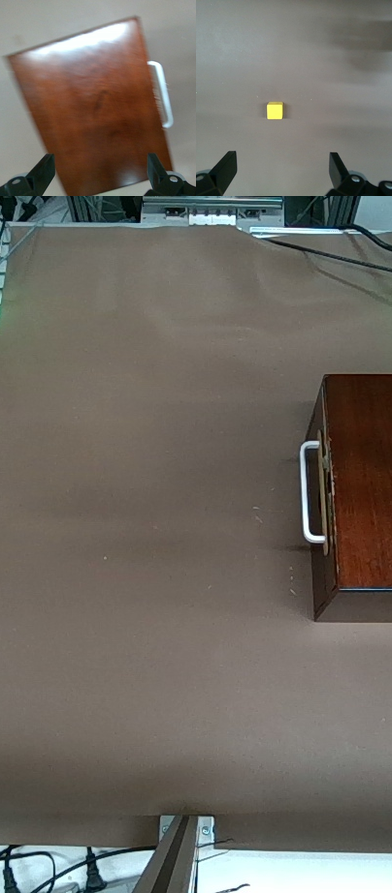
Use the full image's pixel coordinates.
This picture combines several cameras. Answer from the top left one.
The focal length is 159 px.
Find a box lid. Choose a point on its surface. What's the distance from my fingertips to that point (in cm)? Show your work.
Where the fingertips would meet: at (101, 159), depth ~ 16.4 cm
Box lid: at (93, 106), depth ~ 31.5 cm
Forward = object depth - fingertip depth = 31.5 - 16.4 = 15.1 cm
Right of the fingertips ~ -2.4 cm
Down from the fingertips ~ -5.0 cm
Straight-line distance = sqrt(forward**2 + right**2 + down**2) = sqrt(15.1**2 + (-2.4)**2 + (-5.0)**2) = 16.1 cm
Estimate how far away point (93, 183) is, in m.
0.355
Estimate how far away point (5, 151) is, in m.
0.555
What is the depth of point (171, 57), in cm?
50.5
